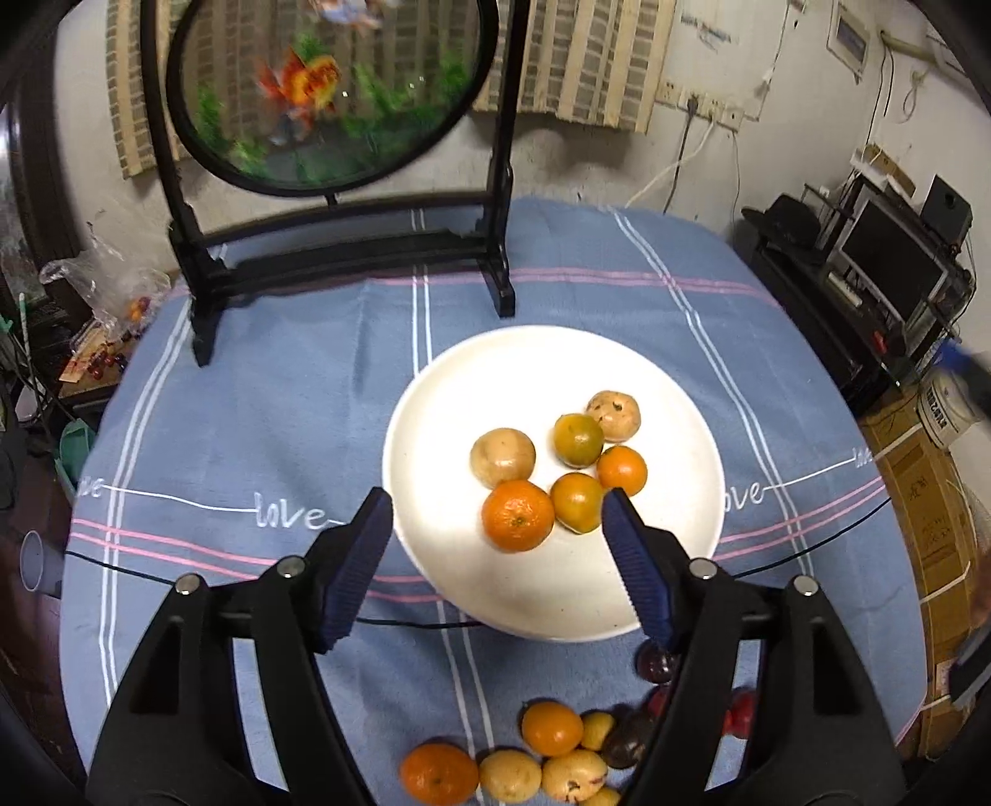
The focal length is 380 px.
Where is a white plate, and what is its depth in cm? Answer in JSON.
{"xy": [528, 376], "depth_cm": 32.4}
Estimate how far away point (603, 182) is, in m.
0.966
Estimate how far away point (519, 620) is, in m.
0.193
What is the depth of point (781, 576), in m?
0.229
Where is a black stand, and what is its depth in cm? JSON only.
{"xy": [215, 284], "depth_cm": 33.1}
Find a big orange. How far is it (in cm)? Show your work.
Position in the image: (518, 510)
Endpoints: (494, 543), (540, 489)
Size in pixels = √((540 - 494)² + (543 - 489)²) = 71 px
Real size ≈ 4.4 cm
Depth = focal length × real size / size in pixels = 380 × 4.4 / 71 = 23.5 cm
